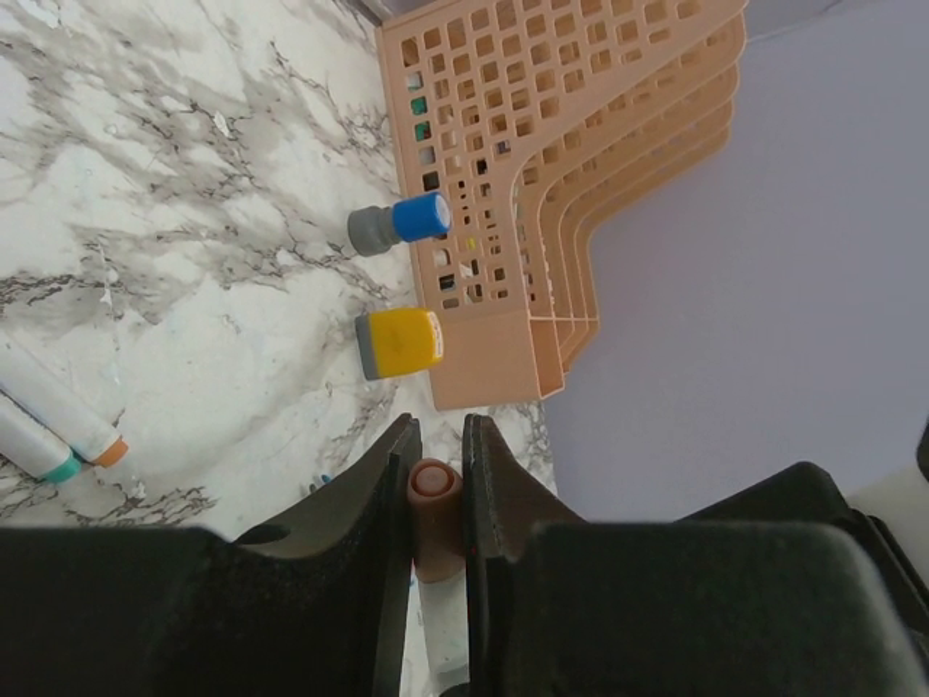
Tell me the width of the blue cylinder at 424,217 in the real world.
About 26 mm
